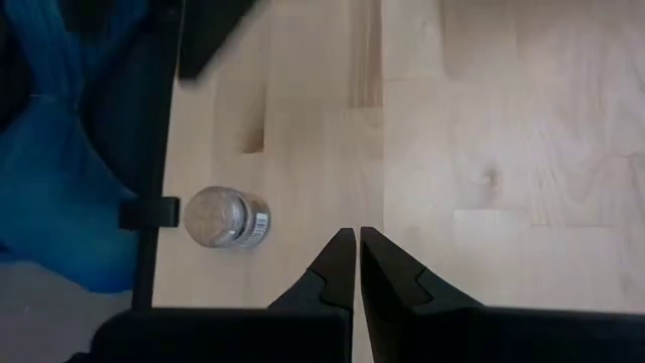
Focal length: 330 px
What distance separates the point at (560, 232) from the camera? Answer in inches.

8.0 inches

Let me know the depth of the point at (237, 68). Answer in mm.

278 millimetres

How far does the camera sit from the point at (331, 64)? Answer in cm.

25.8 centimetres

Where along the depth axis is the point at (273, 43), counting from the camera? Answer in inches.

10.7 inches

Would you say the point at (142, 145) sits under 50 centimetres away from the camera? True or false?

True

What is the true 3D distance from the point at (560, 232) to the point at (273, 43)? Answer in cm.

25.2 centimetres

